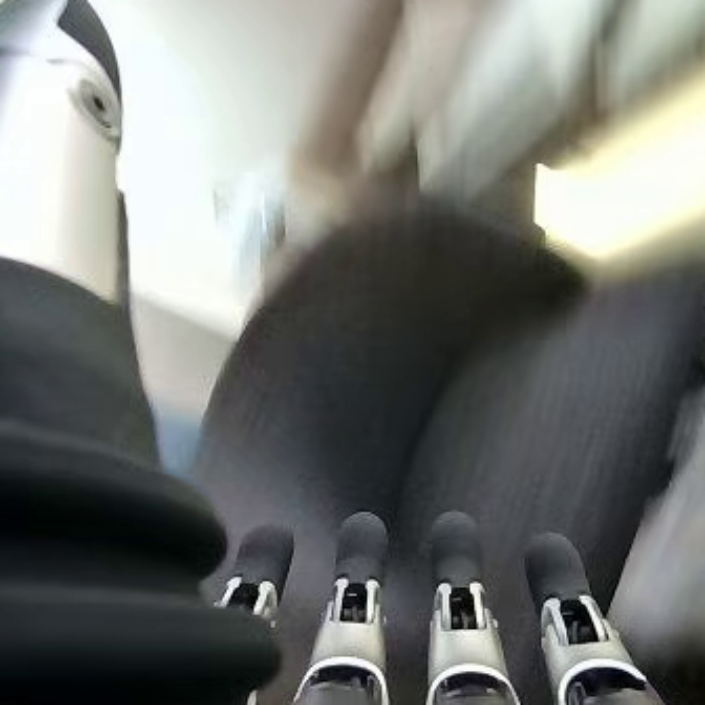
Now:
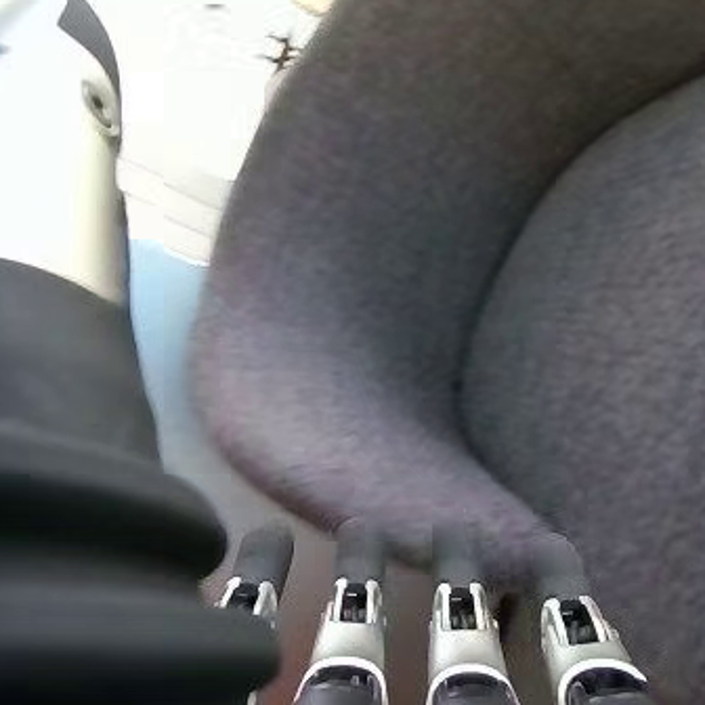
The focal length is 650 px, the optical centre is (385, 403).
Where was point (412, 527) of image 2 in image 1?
hidden
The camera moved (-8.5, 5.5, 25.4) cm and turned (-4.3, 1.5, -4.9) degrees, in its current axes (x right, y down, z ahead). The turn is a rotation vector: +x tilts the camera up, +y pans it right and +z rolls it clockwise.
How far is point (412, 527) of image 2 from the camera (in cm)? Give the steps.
Same point in image 1: hidden, so can't triangulate
Depth ≈ 52.9 cm
